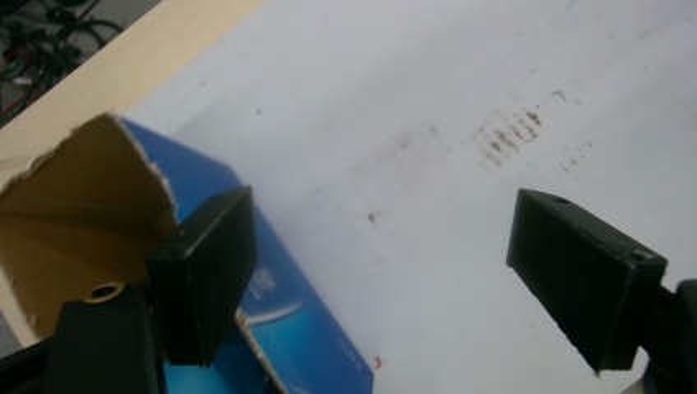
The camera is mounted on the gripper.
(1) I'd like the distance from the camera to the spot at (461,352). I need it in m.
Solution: 0.325
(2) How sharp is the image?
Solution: The image is somewhat soft and grainy, with blurry areas, but the main objects are still easy to make out.
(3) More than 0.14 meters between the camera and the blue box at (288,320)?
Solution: Yes.
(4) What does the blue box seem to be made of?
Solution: Cardboard
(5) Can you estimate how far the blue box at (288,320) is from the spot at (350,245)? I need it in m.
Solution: 0.116
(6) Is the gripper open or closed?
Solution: Open, with its fingers wide apart
